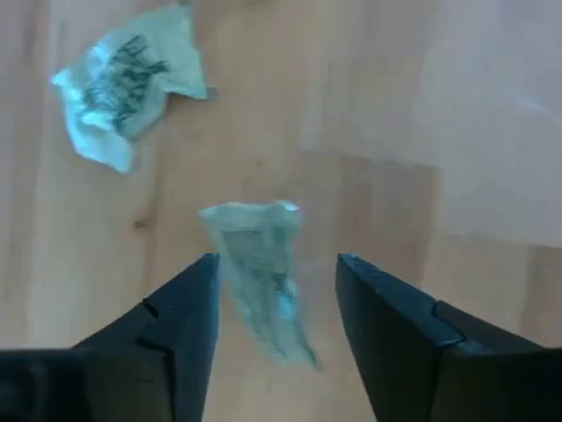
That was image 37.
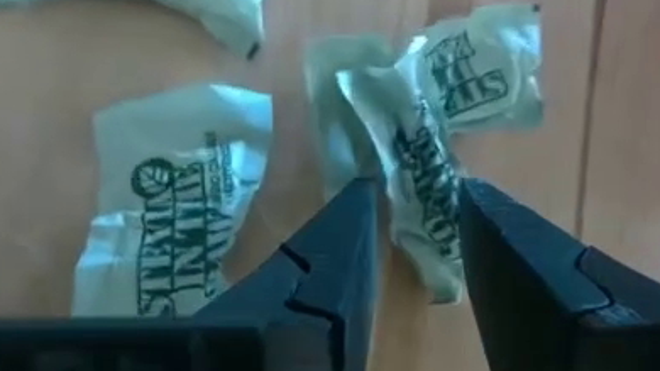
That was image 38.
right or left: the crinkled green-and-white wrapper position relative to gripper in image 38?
Left.

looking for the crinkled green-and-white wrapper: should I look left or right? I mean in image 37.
Left.

